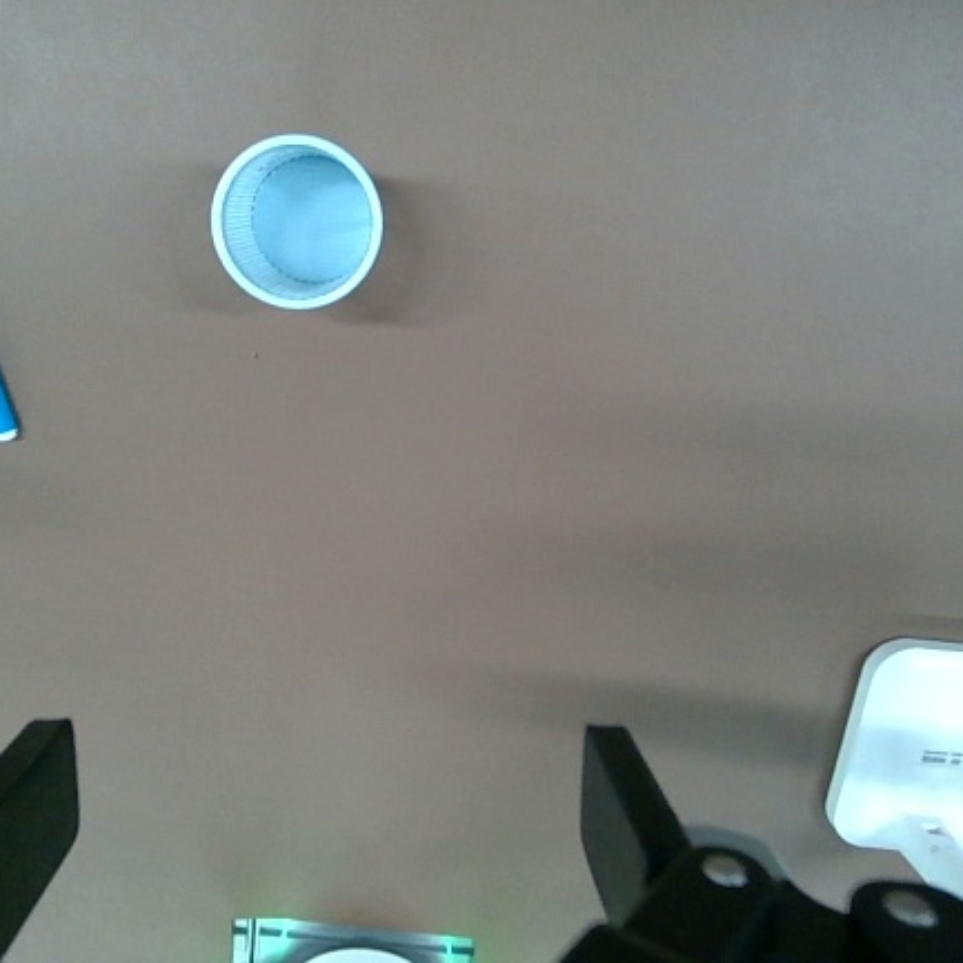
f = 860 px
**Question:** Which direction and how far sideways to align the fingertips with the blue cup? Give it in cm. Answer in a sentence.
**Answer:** Measured sideways from the fingers, the position of the blue cup is 4.8 cm to the left.

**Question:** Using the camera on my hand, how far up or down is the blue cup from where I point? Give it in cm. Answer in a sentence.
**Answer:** From the hand camera's perspective, the blue cup is offset from the gripper centerline by 14.7 cm up.

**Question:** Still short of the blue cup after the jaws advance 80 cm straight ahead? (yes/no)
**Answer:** No

